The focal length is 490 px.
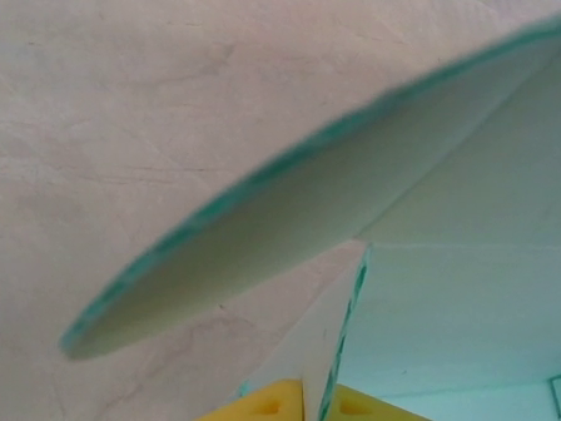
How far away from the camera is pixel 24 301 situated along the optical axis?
0.181 meters

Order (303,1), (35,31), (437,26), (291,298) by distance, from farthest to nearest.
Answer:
1. (437,26)
2. (303,1)
3. (35,31)
4. (291,298)

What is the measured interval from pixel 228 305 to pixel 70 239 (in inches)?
2.63

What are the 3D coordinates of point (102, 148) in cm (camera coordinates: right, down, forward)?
(-7.7, -2.7, 21.8)

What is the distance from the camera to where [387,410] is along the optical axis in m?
0.076

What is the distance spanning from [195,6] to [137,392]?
20.2cm

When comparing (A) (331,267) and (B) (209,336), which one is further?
(A) (331,267)

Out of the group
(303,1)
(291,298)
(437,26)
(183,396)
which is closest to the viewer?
(183,396)

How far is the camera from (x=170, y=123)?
0.234m

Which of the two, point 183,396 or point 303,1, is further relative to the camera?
point 303,1

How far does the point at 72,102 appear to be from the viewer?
224 millimetres

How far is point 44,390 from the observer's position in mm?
169

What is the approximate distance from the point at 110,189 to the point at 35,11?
0.335ft

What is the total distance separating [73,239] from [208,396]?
8.0 cm

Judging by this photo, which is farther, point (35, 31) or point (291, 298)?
point (35, 31)

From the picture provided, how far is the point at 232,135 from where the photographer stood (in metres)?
0.241

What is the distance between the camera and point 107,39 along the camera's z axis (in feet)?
0.807

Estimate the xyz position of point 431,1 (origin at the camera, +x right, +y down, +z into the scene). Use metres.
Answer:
(0.107, -0.148, 0.346)

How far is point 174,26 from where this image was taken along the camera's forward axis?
0.862 ft

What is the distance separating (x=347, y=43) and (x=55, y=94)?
6.56 inches

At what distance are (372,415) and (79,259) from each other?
150mm

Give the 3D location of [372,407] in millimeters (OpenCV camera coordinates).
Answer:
(15, 32, 77)

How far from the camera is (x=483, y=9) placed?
36.3 cm
